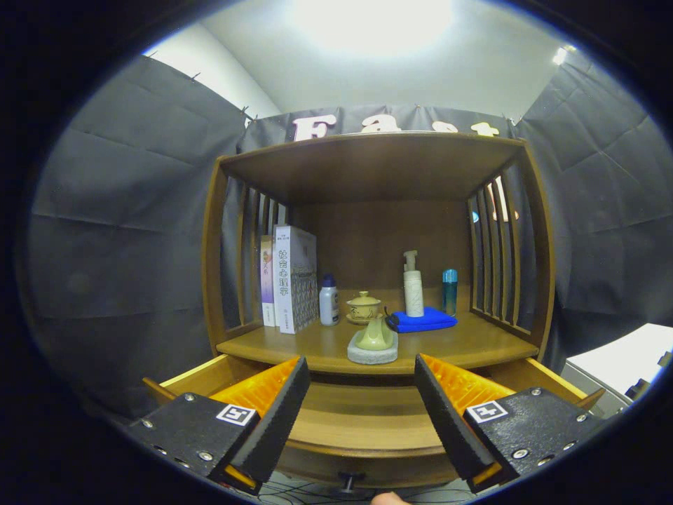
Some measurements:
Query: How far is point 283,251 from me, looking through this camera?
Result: 41.9 cm
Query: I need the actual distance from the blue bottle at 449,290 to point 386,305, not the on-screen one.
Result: 17.2 cm
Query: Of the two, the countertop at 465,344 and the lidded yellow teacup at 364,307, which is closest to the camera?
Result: the countertop
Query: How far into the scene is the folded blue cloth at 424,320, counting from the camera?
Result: 40.2 cm
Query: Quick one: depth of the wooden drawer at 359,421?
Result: 23.8 cm
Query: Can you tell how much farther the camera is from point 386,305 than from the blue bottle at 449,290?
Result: 10.9 cm
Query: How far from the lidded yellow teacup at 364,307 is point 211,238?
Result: 32.7 cm
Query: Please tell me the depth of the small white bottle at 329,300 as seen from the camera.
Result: 46.1 cm
